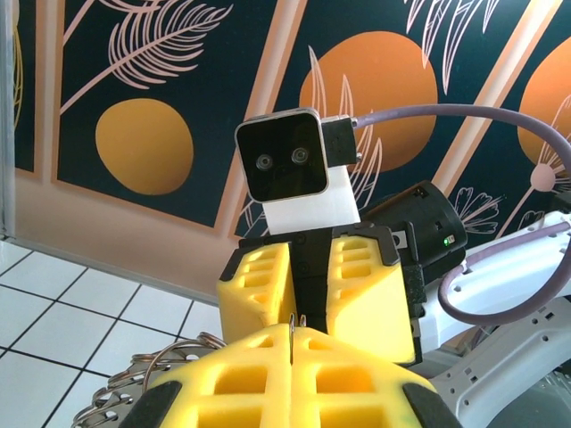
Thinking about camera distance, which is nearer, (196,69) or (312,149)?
(312,149)

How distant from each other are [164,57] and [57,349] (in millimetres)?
466

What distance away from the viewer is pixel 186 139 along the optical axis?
2.038 feet

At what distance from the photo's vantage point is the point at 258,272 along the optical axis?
139 millimetres

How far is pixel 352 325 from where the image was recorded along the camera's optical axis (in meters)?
0.11

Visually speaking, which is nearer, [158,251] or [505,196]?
[505,196]

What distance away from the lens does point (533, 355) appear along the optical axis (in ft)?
1.17

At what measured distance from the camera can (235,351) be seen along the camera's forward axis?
7.6cm

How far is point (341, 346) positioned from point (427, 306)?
0.23 m

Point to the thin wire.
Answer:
(292, 325)

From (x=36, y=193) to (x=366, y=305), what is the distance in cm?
76.2

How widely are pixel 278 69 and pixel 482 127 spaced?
353 millimetres

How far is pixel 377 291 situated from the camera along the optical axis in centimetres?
11.4

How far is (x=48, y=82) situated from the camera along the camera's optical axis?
1.927ft

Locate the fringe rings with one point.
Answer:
(134, 392)

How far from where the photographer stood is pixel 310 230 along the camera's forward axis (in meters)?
0.18

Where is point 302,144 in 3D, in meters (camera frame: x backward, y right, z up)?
(-0.175, 0.009, 0.035)

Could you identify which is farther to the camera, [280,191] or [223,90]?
[223,90]

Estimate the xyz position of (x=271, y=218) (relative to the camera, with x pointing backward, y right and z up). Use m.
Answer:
(-0.194, -0.007, -0.002)
